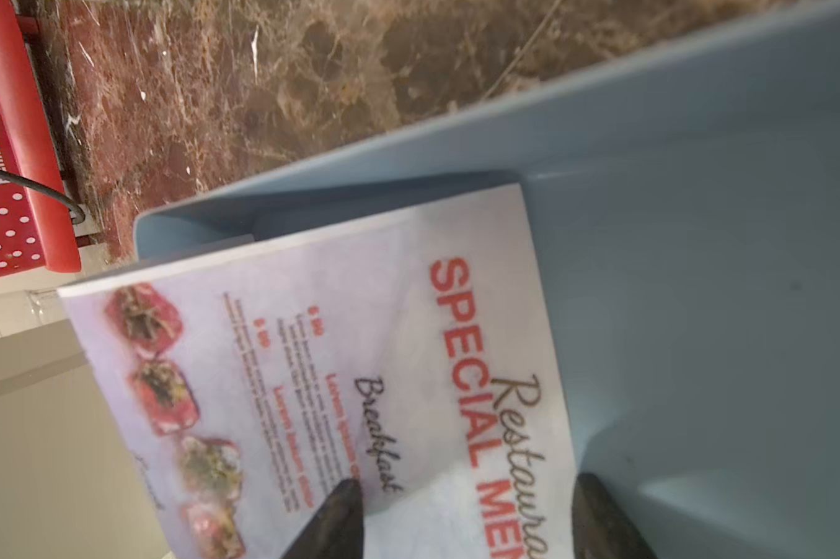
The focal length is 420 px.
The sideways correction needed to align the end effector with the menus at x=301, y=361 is 4 centimetres to the left.
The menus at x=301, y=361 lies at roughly 9 centimetres from the camera.
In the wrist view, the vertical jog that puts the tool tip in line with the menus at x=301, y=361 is 3 centimetres up.
